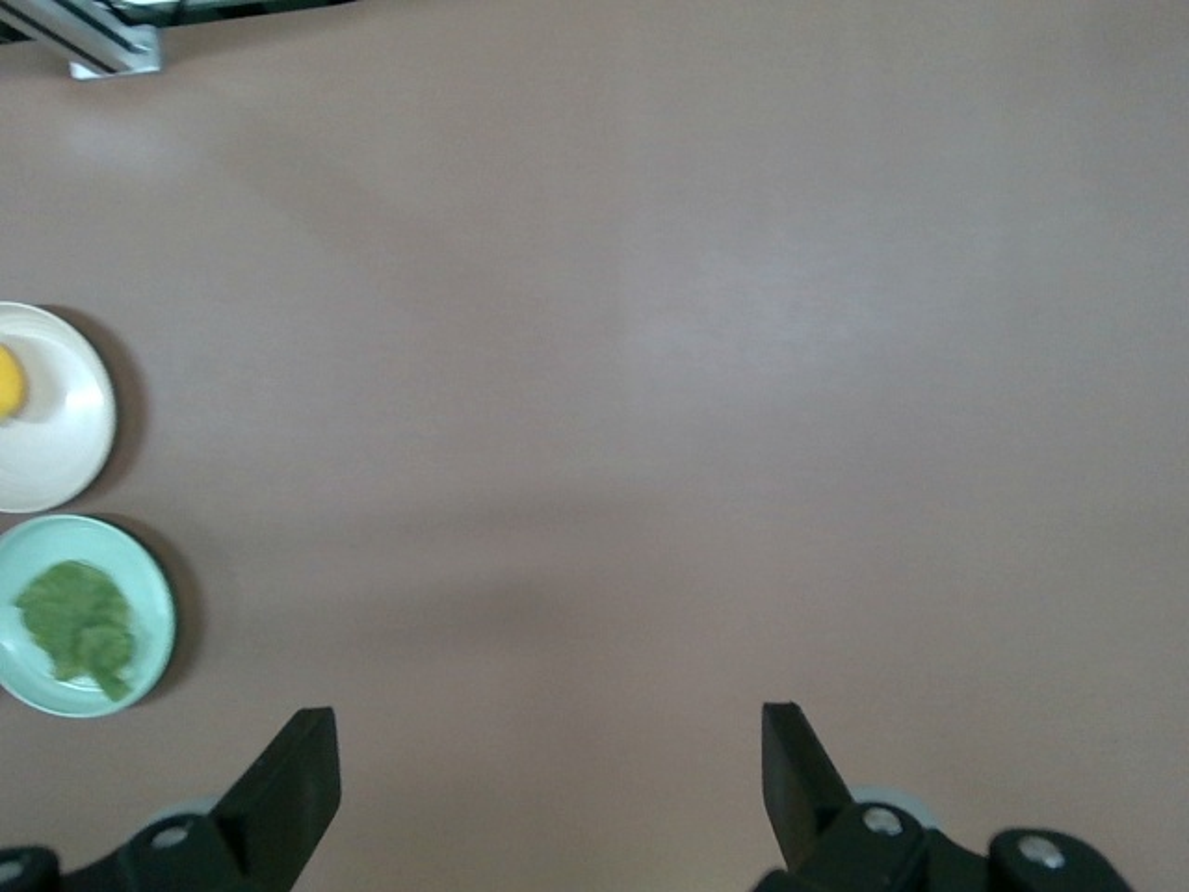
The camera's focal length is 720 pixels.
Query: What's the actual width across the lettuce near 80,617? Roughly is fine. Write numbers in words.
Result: eighty-nine millimetres
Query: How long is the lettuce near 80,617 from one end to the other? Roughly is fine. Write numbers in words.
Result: one hundred forty-one millimetres
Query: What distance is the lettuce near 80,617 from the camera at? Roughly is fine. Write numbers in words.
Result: six hundred seventy-six millimetres
